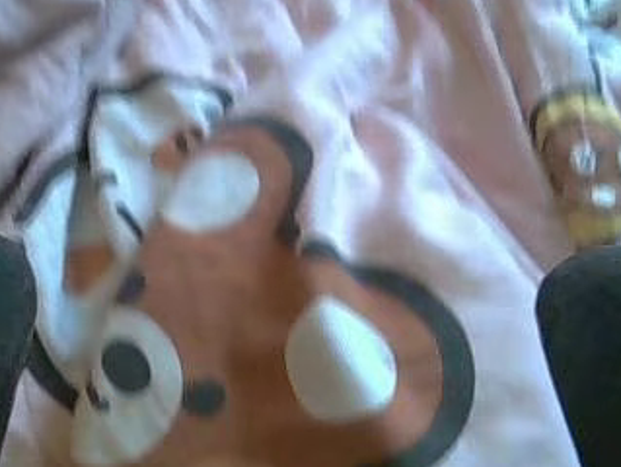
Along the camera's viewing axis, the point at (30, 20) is 35.3 centimeters out.
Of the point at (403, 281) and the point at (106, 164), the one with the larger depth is the point at (106, 164).
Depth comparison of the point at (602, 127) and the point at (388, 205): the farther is the point at (602, 127).
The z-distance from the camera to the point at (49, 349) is 31.0 centimeters.
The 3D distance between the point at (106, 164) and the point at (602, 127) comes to 23.0 centimeters.
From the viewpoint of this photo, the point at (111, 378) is 28.3 centimeters away.
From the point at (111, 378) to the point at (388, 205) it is 12.5 centimeters.
